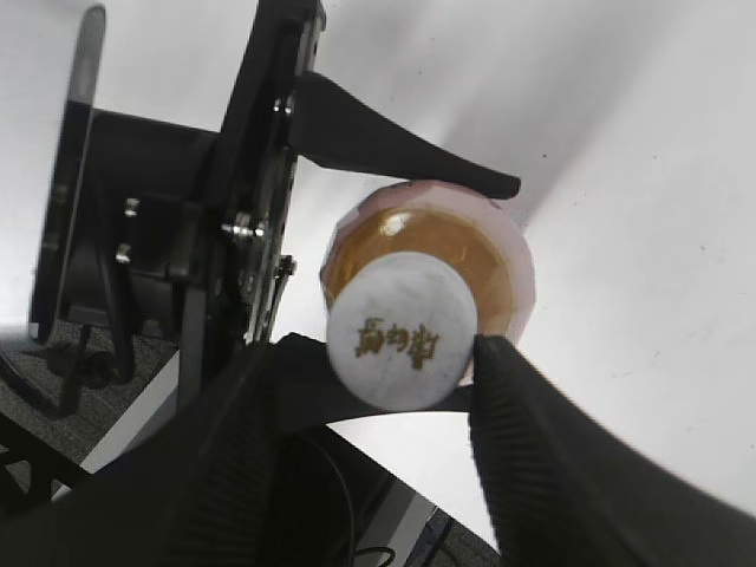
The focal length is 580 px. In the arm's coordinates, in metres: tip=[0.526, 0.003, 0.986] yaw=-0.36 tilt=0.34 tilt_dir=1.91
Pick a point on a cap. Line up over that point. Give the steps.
Cap: at (402, 328)
Going straight down, the gripper lands at: (374, 384)
Gap right in the picture ≈ 0.006 m
Gap up in the picture ≈ 0.014 m
Picture right, in the arm's axes = (cos(yaw), sin(yaw)) = (cos(-0.36), sin(-0.36)) = (0.936, -0.352)
Picture up, in the arm's axes = (-sin(yaw), cos(yaw)) = (0.352, 0.936)
Move = gap right × picture right + gap up × picture up = 0.006 × (0.936, -0.352) + 0.014 × (0.352, 0.936) = (0.011, 0.011) m
Target = tip + move = (0.526, 0.003) + (0.011, 0.011) = (0.537, 0.014) m
Distance to move = √(0.011² + 0.011²) = 0.016 m
Already lined up (within 0.02 m)? 0.016 < 0.02, so yes
